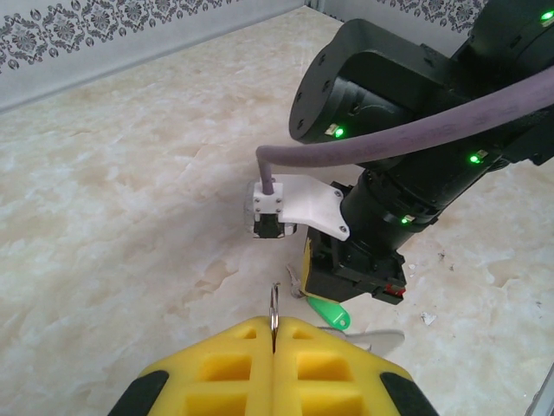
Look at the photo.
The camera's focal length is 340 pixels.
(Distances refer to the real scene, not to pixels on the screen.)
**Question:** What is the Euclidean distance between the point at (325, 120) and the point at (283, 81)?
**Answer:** The distance is about 45.4 cm.

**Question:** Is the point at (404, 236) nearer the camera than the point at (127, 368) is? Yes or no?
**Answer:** yes

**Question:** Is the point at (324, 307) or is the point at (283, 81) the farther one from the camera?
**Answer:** The point at (283, 81), I'd say.

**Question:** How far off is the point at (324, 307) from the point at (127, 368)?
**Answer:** Somewhere around 18.3 cm.

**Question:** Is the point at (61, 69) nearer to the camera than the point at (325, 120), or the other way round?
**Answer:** The point at (325, 120), it seems.

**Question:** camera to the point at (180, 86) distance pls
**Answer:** 56.8 cm or so.

